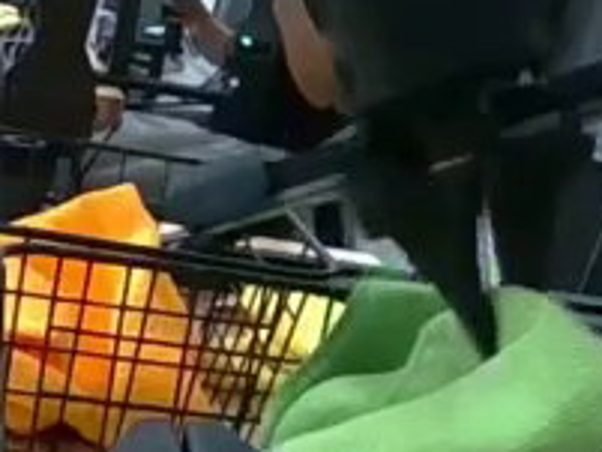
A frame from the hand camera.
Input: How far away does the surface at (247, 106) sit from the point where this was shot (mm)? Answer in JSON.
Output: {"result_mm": 2364}
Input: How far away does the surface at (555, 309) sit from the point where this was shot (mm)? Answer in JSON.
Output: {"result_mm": 323}
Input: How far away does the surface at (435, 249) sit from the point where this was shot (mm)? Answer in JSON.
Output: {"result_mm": 326}
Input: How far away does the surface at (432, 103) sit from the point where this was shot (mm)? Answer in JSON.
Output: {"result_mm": 323}
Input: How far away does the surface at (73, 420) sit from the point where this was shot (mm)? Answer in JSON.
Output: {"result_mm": 482}
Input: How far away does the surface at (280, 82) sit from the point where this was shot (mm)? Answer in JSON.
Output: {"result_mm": 2341}
